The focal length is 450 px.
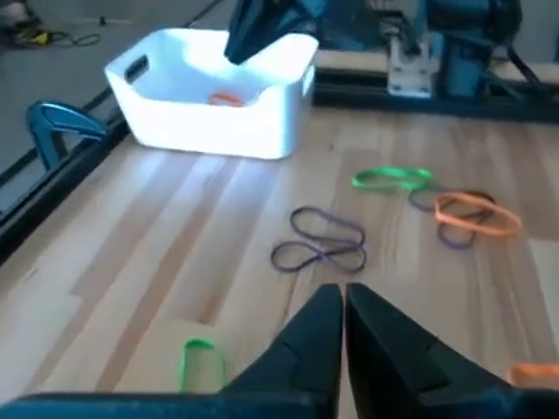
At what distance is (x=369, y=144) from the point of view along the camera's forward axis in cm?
46.8

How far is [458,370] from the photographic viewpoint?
0.201 ft

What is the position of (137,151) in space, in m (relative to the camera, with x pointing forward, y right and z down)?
(0.478, -0.148, -0.061)

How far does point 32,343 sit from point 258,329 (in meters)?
0.149

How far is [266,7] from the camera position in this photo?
0.338 meters

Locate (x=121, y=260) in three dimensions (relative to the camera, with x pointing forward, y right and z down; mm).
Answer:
(352, -123, 40)

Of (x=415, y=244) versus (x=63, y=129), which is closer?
(x=415, y=244)

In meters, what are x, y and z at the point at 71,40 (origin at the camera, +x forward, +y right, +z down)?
(3.430, -1.539, -1.255)

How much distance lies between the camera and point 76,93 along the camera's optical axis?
270.6 cm

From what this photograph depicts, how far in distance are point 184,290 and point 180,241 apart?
0.178 ft

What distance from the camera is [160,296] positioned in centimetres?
32.2

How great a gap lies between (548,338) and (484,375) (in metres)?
0.266

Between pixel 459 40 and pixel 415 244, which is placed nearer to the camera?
pixel 415 244

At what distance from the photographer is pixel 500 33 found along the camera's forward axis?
440mm

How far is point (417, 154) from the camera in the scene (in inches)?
17.70

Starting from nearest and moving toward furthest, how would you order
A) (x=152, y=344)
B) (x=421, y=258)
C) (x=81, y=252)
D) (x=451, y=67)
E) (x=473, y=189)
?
1. (x=152, y=344)
2. (x=421, y=258)
3. (x=81, y=252)
4. (x=473, y=189)
5. (x=451, y=67)

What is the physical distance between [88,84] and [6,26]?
53.24 inches

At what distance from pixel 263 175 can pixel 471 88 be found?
260mm

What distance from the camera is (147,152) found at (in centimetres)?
47.5

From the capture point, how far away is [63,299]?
1.067 ft

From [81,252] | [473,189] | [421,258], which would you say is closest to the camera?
[421,258]

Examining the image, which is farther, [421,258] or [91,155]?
[91,155]

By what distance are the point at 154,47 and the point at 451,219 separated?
0.385 meters
